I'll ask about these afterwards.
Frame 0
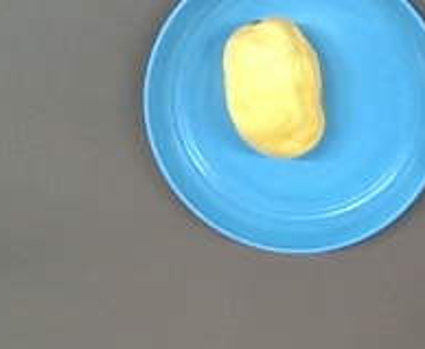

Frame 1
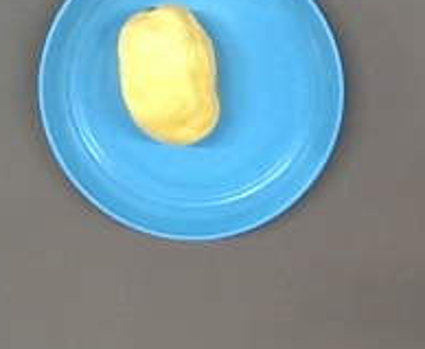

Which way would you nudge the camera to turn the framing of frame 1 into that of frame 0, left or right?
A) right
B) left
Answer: B)
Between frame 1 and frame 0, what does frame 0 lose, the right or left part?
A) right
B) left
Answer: A)
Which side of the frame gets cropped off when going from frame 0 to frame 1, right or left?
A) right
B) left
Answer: B)
